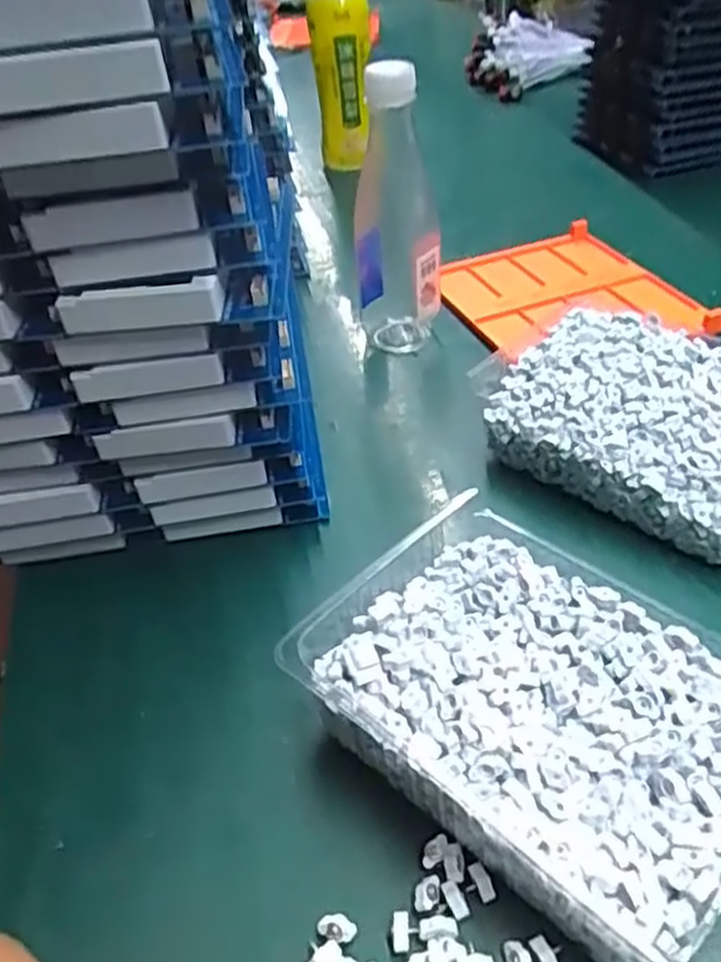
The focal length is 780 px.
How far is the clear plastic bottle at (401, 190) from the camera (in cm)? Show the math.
Edges: (398, 59), (396, 355)
True span ≈ 21.5 cm
Span in the image = sqrt((398 - 396)^2 + (355 - 59)^2) = 296 px
Distance = focal length * true span / span in the image = 780 * 21.5 / 296 = 56.7 cm
